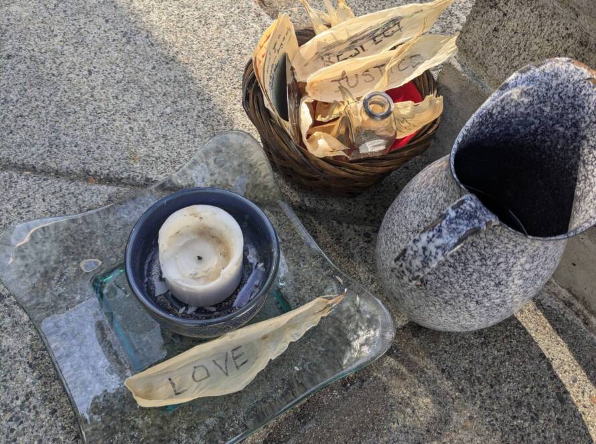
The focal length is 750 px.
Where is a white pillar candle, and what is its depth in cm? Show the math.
Position in the image: (201, 255)
Endpoints: (198, 205), (205, 305)
Span in the image = √((205 − 198)² + (305 − 205)²) = 100 px
Real span ≈ 8.7 cm
Depth = focal length × real span ÷ span in the image = 750 × 8.7 ÷ 100 = 65.2 cm
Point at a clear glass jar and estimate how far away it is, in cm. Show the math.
Position in the image: (371, 124)
Endpoints: (367, 156), (375, 91)
Span in the image = √((375 − 367)² + (156 − 91)²) = 65 px
Real span ≈ 6.7 cm
Depth = focal length × real span ÷ span in the image = 750 × 6.7 ÷ 65 = 77.3 cm
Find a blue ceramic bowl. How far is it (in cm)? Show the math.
Position in the image: (252, 271)
Endpoints: (127, 279), (278, 251)
Span in the image = √((278 − 127)² + (279 − 251)²) = 154 px
Real span ≈ 13.7 cm
Depth = focal length × real span ÷ span in the image = 750 × 13.7 ÷ 154 = 66.7 cm
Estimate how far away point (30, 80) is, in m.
0.919
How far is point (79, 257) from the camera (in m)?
0.738
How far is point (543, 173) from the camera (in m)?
0.691
